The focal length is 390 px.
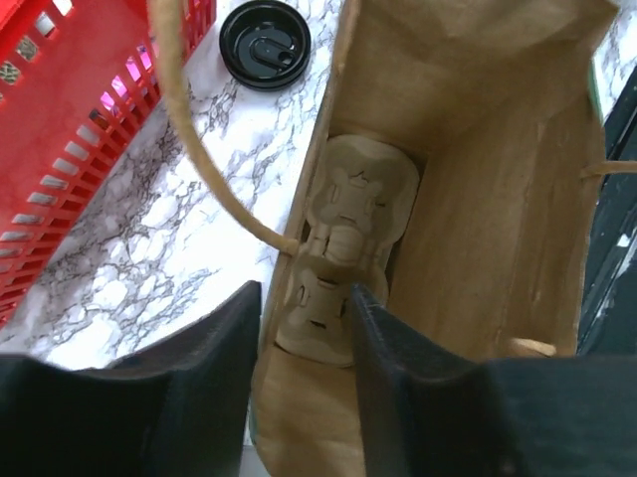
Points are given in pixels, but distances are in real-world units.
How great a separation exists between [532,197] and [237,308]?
166 millimetres

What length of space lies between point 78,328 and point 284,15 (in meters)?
0.370

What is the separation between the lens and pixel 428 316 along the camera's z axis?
28.1 centimetres

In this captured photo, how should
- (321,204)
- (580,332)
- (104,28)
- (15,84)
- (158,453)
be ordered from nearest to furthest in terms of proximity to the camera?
1. (158,453)
2. (15,84)
3. (104,28)
4. (321,204)
5. (580,332)

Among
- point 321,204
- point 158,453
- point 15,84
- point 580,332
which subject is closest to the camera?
point 158,453

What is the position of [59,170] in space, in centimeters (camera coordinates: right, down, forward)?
(-19.7, -5.5, 29.1)

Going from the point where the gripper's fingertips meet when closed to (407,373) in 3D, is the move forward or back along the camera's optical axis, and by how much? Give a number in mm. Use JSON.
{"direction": "back", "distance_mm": 83}

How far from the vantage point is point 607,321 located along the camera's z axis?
443 millimetres

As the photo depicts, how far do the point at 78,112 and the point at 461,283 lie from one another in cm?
28.5

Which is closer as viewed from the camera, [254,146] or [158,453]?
[158,453]

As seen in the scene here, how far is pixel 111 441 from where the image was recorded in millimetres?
49

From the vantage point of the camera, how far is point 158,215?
39.0 cm

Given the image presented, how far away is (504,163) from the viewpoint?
0.235 meters

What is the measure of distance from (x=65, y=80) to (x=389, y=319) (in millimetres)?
252

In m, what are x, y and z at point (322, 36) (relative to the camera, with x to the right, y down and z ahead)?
(0.002, -0.228, 0.426)

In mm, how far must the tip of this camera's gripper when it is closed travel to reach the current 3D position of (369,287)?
232

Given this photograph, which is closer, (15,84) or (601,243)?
(15,84)

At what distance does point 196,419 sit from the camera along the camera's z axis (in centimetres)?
7.1

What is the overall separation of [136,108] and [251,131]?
11.0 cm

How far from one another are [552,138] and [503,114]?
58mm

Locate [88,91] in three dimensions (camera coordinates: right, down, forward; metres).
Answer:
(-0.161, -0.104, 0.266)

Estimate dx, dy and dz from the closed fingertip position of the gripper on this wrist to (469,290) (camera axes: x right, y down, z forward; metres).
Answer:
(0.097, 0.010, 0.088)

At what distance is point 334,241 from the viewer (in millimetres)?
367

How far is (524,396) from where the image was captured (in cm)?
3.2

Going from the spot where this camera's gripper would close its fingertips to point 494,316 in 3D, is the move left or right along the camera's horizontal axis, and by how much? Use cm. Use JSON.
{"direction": "right", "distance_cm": 9.9}

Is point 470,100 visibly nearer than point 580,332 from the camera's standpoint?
Yes

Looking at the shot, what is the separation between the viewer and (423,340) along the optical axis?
0.295ft
